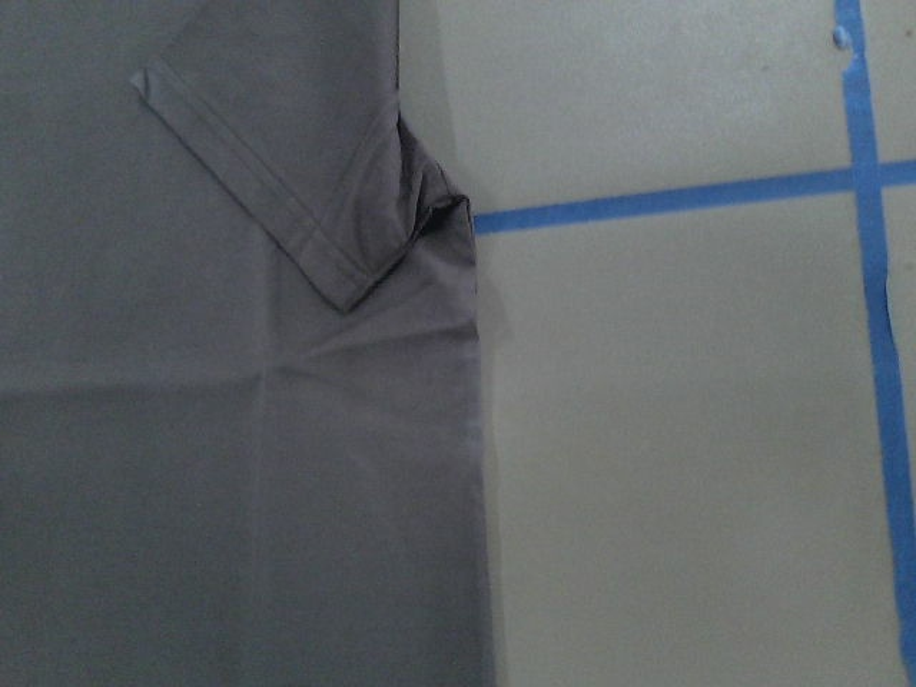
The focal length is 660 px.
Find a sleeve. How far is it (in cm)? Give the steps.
Position in the image: (275, 89)
Endpoints: (234, 196), (397, 46)
Apparent size = √((397 - 234)² + (196 - 46)²) = 222 px
Real size ≈ 10.8 cm
Distance = focal length · real size / apparent size = 660 · 10.8 / 222 = 32.1 cm
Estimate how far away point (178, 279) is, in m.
0.336
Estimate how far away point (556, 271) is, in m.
0.294
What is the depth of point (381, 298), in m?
0.309
